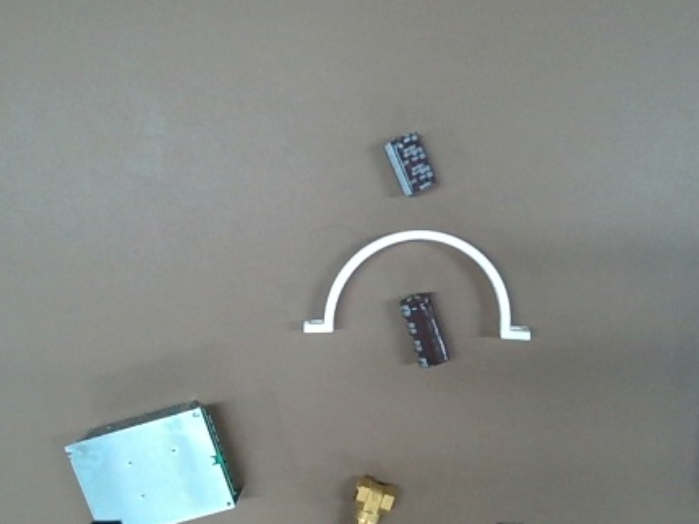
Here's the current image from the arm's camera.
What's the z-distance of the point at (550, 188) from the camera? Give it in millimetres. 558 millimetres
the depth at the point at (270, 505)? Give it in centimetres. 58.6 centimetres
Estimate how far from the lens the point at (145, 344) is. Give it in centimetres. 57.4 centimetres
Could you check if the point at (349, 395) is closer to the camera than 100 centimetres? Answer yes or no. yes
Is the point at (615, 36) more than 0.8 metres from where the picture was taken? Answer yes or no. no
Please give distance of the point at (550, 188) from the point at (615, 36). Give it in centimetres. 13.5 centimetres
